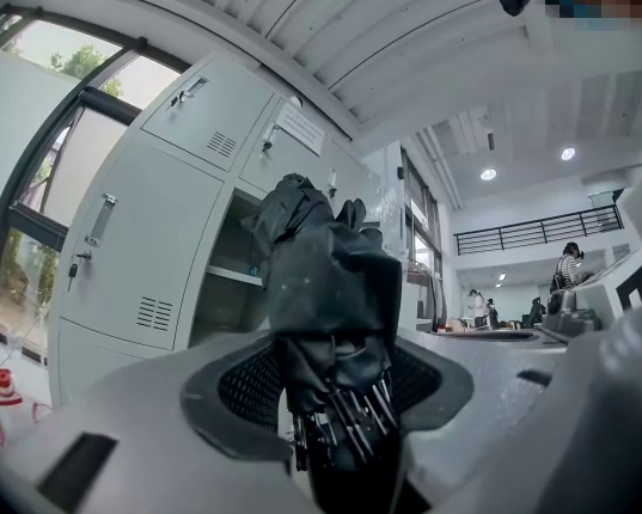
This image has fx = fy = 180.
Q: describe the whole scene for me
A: A wide-angle, tilted view of a bright indoor space with a folded black umbrella front and center. Grey lockers and big windows are on the left. On the right the room opens up, with people in the background and a railing up high.
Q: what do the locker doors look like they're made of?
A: painted metal
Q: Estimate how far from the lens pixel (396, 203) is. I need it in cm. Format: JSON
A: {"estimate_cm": 114.3}
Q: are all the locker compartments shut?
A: No, one compartment in the middle is open and its shelf is showing.
